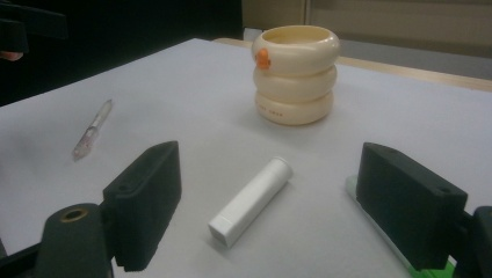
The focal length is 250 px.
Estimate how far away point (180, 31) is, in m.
1.028
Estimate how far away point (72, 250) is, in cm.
4.9
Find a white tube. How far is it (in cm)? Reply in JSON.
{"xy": [251, 202], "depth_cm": 20.1}
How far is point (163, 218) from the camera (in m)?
0.080
